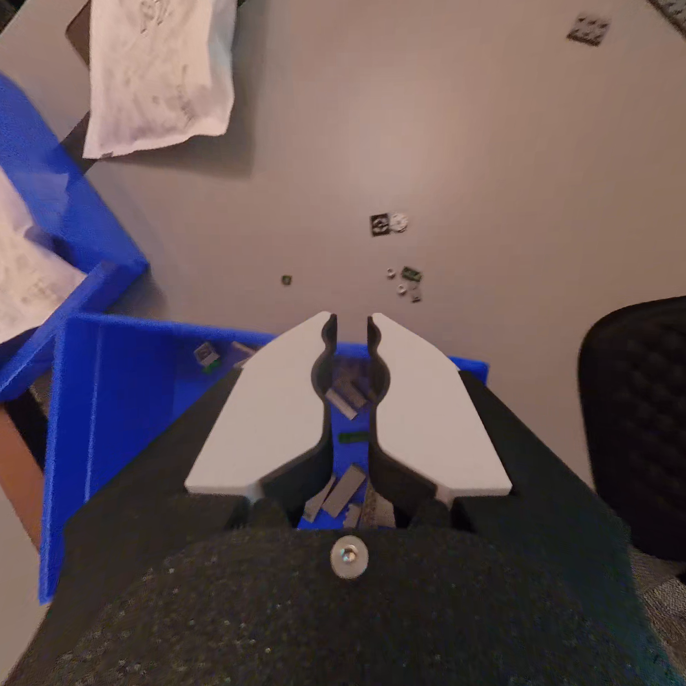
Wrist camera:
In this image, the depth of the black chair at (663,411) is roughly 21.0 centimetres.
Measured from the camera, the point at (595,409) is 22.7 centimetres away.
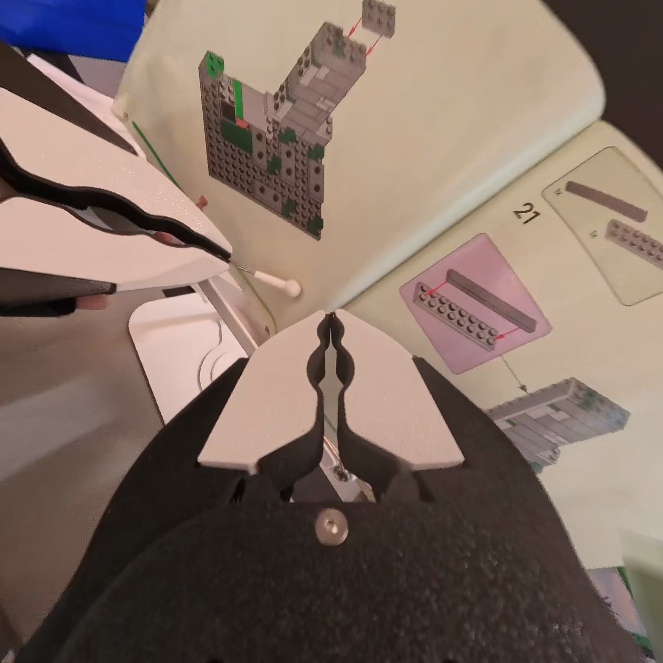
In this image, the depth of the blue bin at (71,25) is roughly 34.2 centimetres.
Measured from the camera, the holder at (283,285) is 16.2 centimetres away.
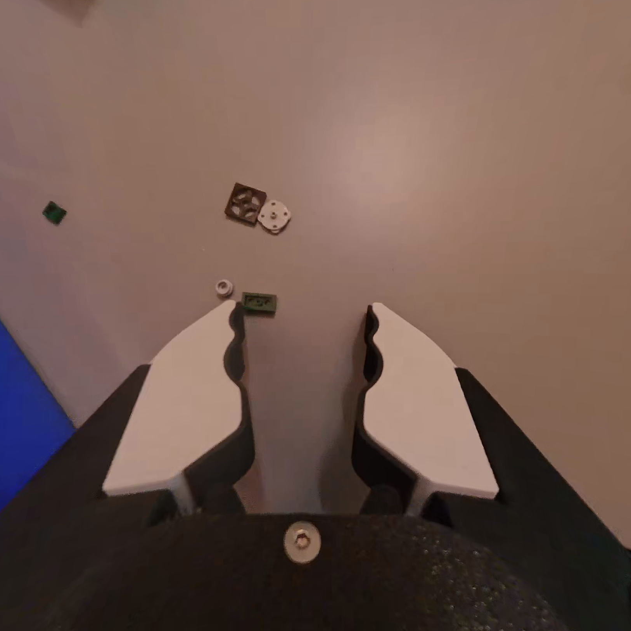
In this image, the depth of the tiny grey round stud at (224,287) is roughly 15.2 centimetres.
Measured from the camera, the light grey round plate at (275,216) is 15.2 centimetres away.
